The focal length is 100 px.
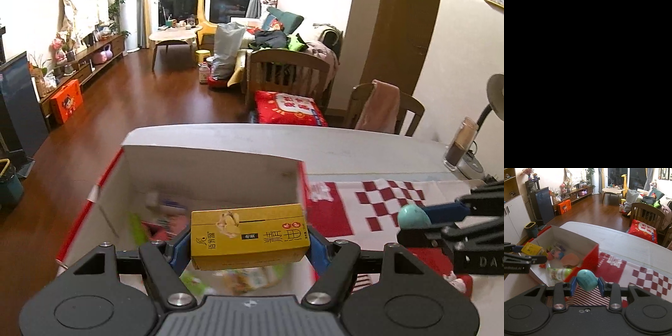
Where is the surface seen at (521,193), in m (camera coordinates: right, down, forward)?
(-1.522, -1.378, 1.506)

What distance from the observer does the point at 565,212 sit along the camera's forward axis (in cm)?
259.9

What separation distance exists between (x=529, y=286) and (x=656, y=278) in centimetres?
53.0

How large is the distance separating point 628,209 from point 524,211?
2.390m

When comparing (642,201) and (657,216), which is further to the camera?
(642,201)

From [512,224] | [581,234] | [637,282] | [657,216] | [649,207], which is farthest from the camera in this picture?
[512,224]

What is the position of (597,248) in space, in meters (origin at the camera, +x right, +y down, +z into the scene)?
(0.033, -0.010, 0.335)

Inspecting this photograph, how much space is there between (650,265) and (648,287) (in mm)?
121

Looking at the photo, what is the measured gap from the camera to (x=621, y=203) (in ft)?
9.313

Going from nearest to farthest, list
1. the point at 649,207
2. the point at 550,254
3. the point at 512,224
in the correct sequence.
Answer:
the point at 550,254
the point at 649,207
the point at 512,224

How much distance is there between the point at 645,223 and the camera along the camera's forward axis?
1411mm

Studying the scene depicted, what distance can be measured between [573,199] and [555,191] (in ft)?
2.290

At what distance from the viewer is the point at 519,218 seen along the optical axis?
1492mm

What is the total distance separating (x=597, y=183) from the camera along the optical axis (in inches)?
147.18

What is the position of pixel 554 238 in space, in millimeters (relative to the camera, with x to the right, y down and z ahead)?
(-184, -74, 502)

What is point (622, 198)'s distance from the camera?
336.6 centimetres

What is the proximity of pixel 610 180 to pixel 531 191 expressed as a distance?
12.258ft

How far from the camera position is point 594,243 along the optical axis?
342 millimetres

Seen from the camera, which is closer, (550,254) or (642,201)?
(550,254)

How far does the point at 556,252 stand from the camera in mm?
421

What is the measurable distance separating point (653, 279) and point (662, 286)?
0.059 meters

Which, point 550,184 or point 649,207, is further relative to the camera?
point 550,184

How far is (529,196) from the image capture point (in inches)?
65.29
